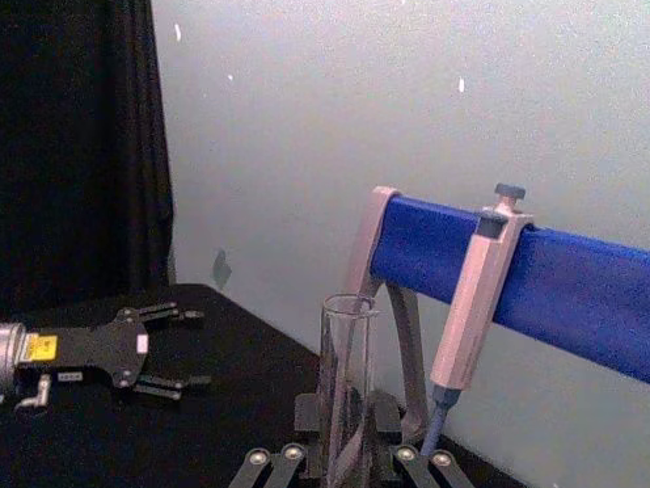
Distance to the surface at (591,189) exceeds distance to the test tube near (349,375) by how much? Answer in a sentence.
Answer:
The offset in depth of the surface at (591,189) relative to the test tube near (349,375) is 26.4cm.
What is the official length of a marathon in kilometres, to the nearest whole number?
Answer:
42 kilometres
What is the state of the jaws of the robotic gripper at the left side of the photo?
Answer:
Open
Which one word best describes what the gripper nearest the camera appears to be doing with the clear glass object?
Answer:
Holding
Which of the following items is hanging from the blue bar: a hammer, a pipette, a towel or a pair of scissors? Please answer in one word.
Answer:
Pipette
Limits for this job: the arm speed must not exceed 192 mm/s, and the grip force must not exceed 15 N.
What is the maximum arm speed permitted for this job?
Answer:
192 mm/s
